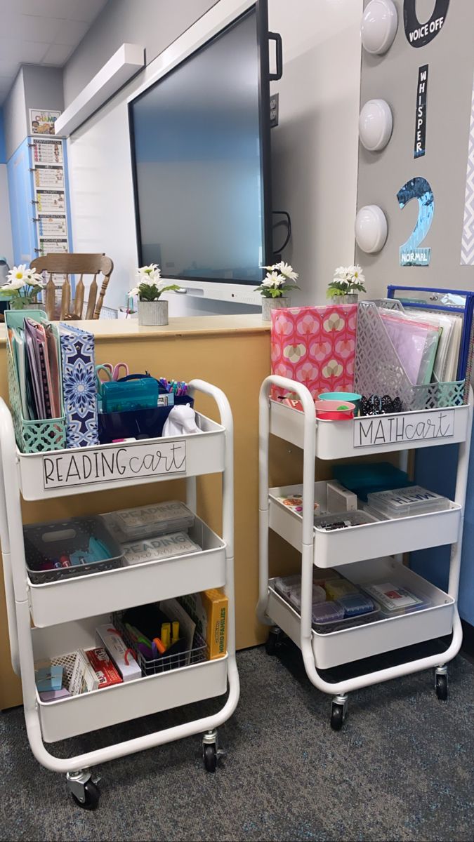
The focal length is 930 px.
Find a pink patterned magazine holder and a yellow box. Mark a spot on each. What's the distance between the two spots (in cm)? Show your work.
Pink patterned magazine holder: pixel (314, 346), depth ≈ 217.4 cm
Yellow box: pixel (209, 618), depth ≈ 198.8 cm
Gap across the image ≈ 64.3 cm
Depth gap = 217.4 − 198.8 = 18.6 cm
Straight-line distance = √(gap across the image² + depth gap²) = √(64.3² + 18.6²) = 66.9 cm
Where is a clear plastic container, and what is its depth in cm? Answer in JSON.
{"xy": [150, 520], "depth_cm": 206.6}
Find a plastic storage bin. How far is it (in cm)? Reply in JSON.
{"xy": [67, 544], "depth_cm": 207.9}
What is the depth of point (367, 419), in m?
2.005
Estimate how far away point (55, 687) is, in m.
1.968
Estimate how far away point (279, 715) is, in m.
2.136
